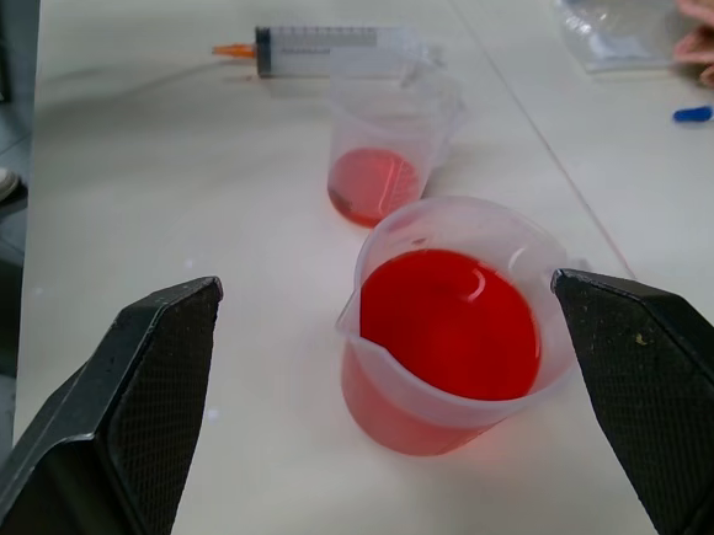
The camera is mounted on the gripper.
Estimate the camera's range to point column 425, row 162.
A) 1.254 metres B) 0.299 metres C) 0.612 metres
B) 0.299 metres
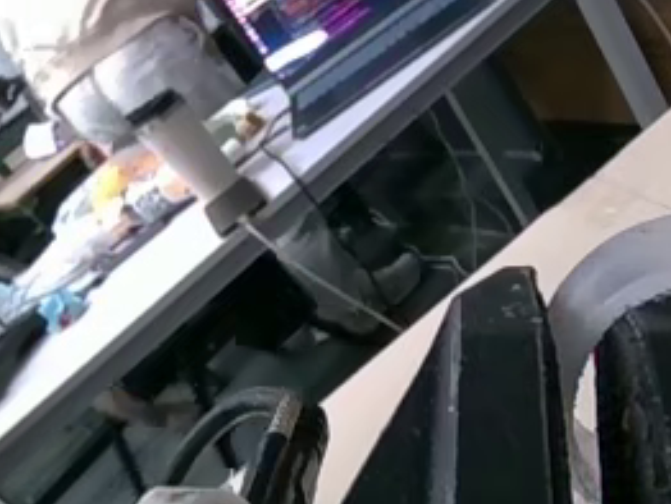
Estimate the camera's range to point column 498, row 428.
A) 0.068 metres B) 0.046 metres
A) 0.068 metres
